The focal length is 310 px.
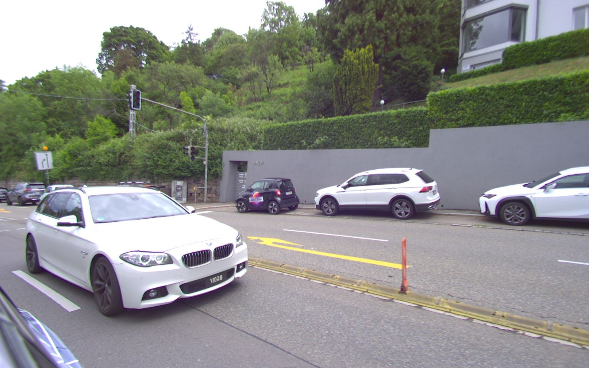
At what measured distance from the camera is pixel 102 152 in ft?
82.7

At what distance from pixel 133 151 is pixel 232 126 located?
8.41 metres

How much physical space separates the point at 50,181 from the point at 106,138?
886 centimetres

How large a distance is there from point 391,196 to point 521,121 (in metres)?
5.46

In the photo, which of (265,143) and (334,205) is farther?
(265,143)

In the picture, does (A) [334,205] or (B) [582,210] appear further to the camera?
(A) [334,205]

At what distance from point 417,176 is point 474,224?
7.27 ft

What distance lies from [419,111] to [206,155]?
12492 mm

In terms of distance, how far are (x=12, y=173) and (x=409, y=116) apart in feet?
143

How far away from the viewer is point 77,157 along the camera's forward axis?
2618 cm

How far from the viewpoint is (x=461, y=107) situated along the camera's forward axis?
40.1 feet

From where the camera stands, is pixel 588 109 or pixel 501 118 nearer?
pixel 588 109

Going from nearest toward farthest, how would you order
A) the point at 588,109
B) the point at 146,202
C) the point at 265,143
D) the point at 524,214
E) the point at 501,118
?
1. the point at 146,202
2. the point at 524,214
3. the point at 588,109
4. the point at 501,118
5. the point at 265,143

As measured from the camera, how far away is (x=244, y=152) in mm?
18622

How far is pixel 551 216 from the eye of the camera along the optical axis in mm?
8093

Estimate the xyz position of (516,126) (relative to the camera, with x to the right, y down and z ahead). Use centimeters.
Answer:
(785, -191, 1061)

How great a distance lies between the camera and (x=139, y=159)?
72.9ft

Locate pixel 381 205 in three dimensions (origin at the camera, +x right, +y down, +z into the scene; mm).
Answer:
(3216, 747, 10702)

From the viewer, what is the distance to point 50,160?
2892cm

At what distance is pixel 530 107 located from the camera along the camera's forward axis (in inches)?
424

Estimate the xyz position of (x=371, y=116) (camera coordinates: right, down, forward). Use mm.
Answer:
(3889, -3084, 14631)

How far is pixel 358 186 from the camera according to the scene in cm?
1106

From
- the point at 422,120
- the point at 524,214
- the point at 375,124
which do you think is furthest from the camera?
the point at 375,124
